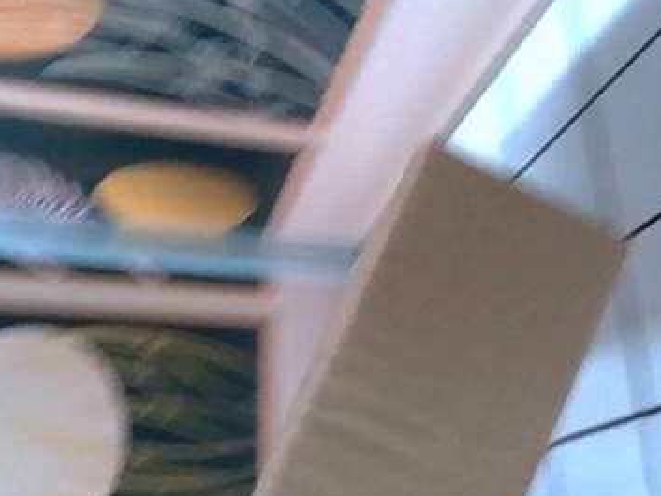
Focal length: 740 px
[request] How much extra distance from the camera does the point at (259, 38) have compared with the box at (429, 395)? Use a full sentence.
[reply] How much farther the point at (259, 38) is than the box at (429, 395) from the camera: 479 mm.
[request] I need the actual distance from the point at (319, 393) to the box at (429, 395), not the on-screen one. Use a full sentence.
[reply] As the crow flies, the point at (319, 393) to the box at (429, 395) is 22 mm.
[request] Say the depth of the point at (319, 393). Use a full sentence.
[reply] Seen from the camera, the point at (319, 393) lies at a depth of 147 mm.
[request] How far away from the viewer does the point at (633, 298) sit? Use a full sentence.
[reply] The distance between the camera and the point at (633, 298) comes out to 407 mm.
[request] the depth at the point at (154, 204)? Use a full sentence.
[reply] The point at (154, 204) has a depth from the camera of 895 mm.
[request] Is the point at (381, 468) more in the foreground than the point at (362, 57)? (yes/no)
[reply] Yes
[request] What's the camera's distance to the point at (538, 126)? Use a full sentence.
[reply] The point at (538, 126) lies at roughly 531 mm from the camera.
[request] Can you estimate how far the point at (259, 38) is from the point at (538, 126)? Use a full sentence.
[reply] Measured in 3D, the distance from the point at (538, 126) to the point at (259, 38) is 245 mm.
